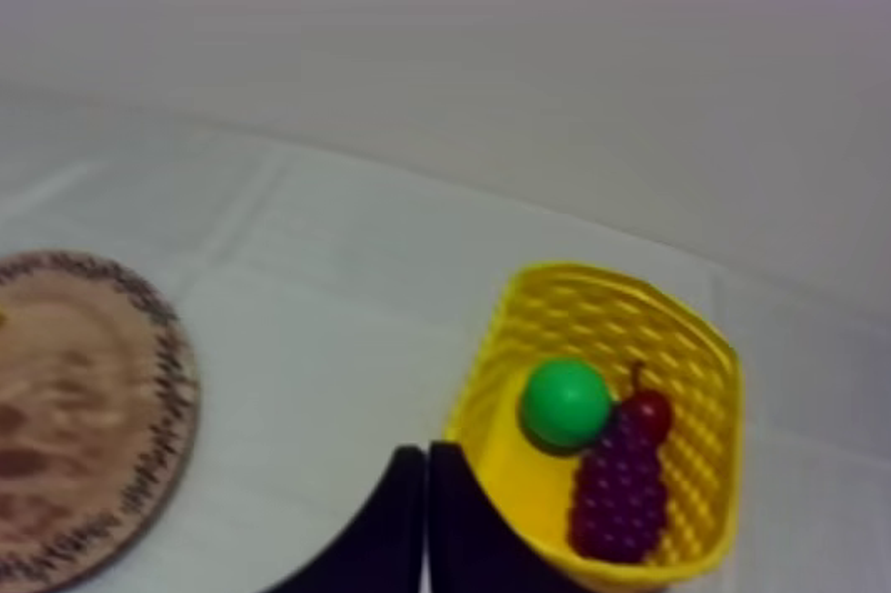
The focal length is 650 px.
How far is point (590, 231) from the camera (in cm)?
65.5
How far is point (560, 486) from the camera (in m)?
0.452
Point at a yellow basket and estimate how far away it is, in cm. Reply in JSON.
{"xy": [619, 301], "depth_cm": 46.9}
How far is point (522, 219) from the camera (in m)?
0.645
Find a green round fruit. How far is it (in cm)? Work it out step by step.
Location: (565, 401)
Edges: (525, 386), (604, 426)
Span in pixels = sqrt((604 - 525)^2 + (426 - 386)^2) = 89 px
Real span: about 6.3 cm
Distance from the camera = focal length * real span / span in pixels = 650 * 6.3 / 89 = 46.0 cm
